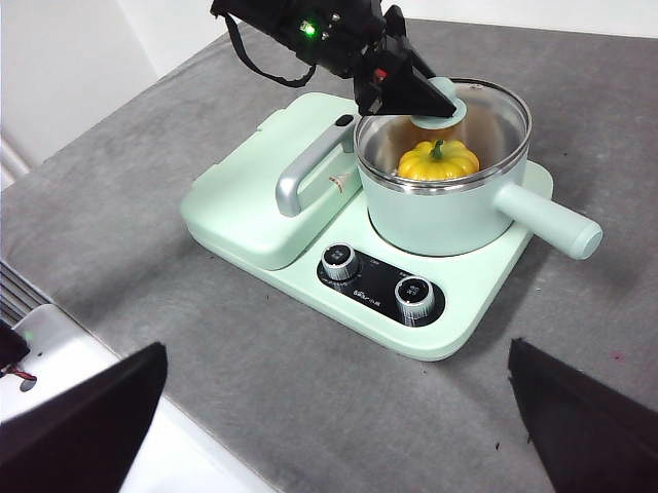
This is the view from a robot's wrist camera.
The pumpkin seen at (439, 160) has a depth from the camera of 45.3 centimeters.
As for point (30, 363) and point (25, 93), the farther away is point (25, 93).
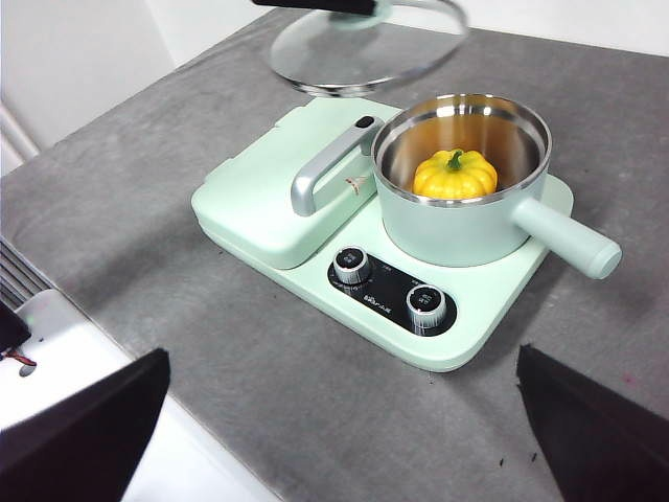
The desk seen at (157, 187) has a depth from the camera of 70.4 centimeters.
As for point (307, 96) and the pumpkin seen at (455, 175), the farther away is point (307, 96).
